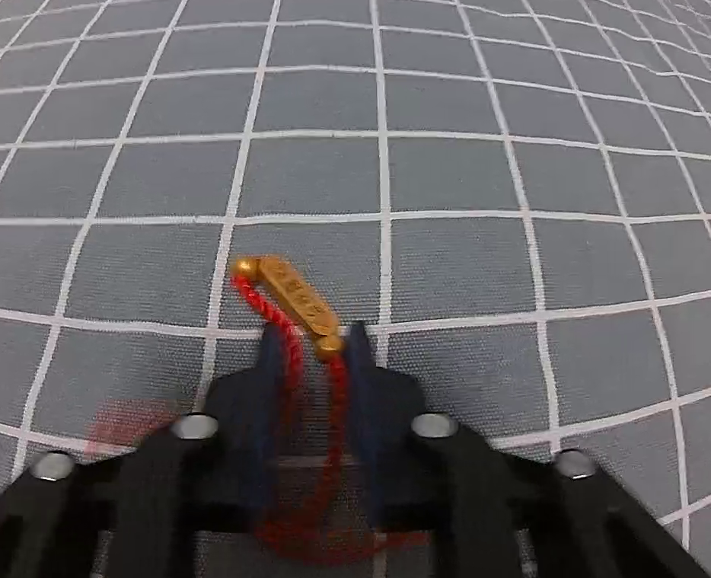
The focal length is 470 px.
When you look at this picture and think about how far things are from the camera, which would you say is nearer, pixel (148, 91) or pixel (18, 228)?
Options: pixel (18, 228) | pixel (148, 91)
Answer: pixel (18, 228)
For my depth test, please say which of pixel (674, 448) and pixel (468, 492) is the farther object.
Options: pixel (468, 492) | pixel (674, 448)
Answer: pixel (674, 448)
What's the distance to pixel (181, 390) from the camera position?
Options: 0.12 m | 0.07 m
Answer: 0.12 m
